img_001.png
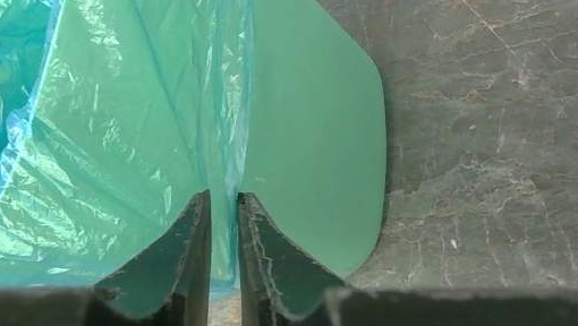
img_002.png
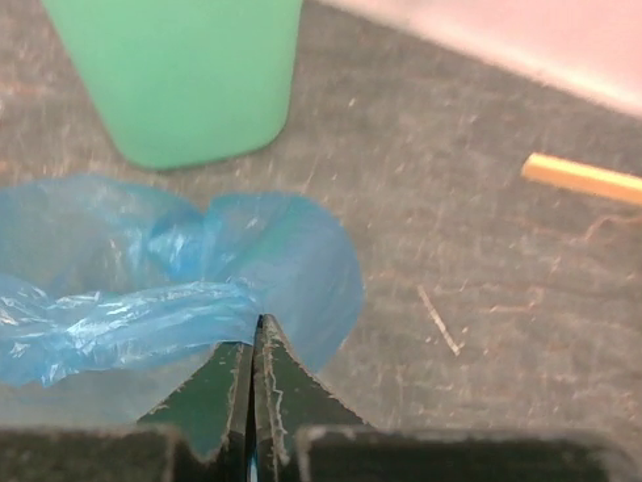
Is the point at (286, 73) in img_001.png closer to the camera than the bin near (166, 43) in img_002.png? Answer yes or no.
Yes.
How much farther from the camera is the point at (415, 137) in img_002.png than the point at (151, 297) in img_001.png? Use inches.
21.2
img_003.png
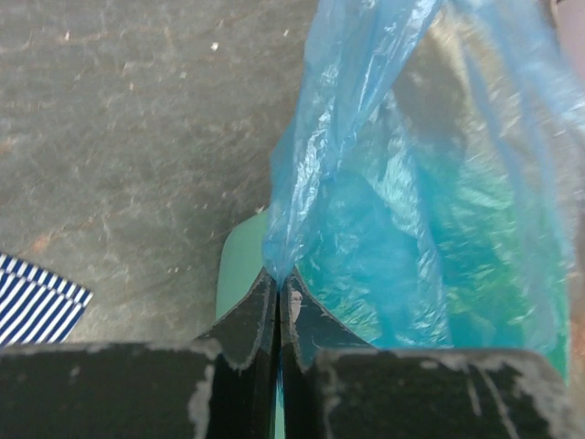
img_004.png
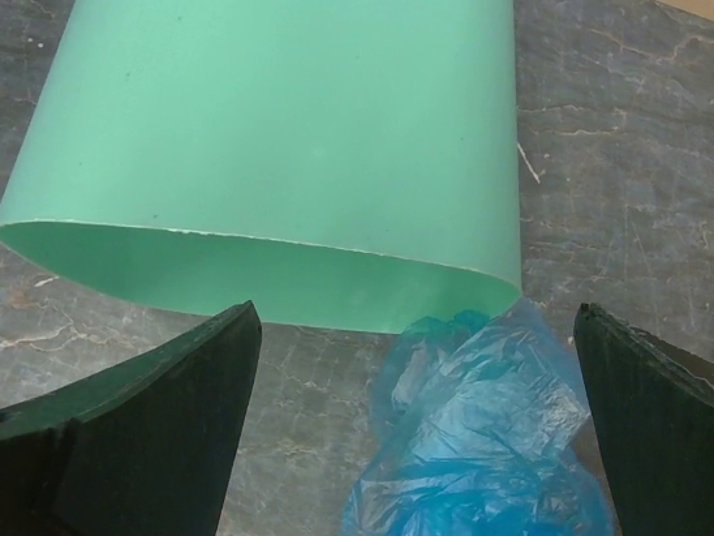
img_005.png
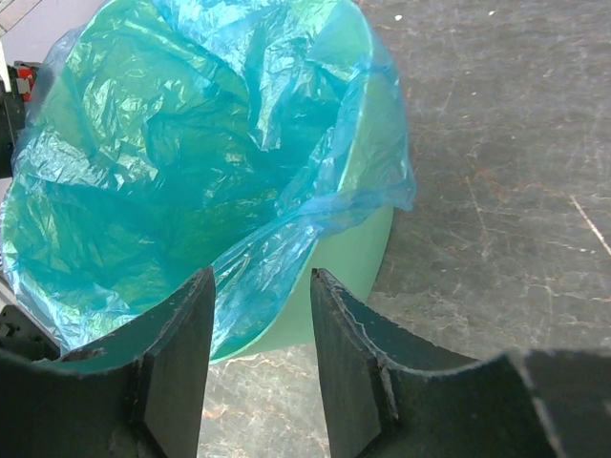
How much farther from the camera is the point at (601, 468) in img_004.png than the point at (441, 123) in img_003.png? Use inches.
4.9
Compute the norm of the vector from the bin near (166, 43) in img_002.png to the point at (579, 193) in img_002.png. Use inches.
16.7
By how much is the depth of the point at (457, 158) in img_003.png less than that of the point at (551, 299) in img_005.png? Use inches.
4.7
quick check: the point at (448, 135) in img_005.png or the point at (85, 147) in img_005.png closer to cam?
point at (85, 147) in img_005.png
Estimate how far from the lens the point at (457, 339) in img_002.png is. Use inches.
20.3
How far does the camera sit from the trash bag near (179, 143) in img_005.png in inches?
10.6
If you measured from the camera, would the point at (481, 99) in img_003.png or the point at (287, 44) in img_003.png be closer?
point at (481, 99) in img_003.png
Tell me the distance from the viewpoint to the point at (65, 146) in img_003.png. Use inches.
15.8
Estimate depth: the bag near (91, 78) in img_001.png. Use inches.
5.5
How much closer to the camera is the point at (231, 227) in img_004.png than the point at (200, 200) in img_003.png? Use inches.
10.4
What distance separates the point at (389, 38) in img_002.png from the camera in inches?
26.3
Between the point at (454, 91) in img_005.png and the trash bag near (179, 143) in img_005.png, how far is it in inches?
12.5
